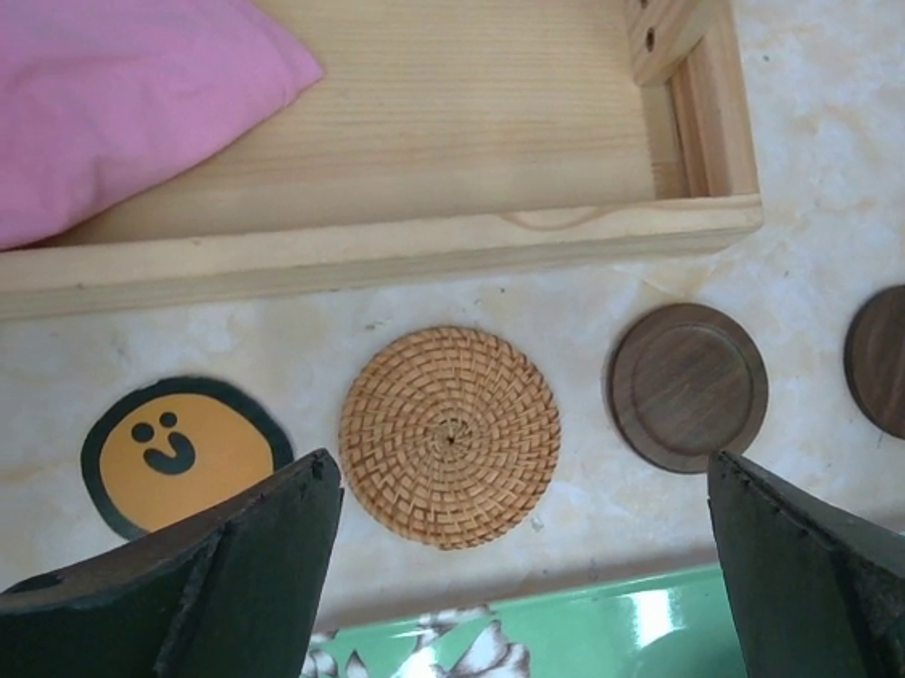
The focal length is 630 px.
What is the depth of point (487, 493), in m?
0.309
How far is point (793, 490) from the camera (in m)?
0.115
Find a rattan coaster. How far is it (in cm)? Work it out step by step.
Position in the image: (450, 422)
Edges: (372, 514), (527, 359)
Apparent size = sqrt((527 - 372)**2 + (514 - 359)**2) = 219 px
Real size ~ 10.6 cm
Distance from the camera = focal length * real size / apparent size = 630 * 10.6 / 219 = 30.5 cm
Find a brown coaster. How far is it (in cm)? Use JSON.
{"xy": [690, 390], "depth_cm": 33.1}
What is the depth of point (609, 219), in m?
0.279
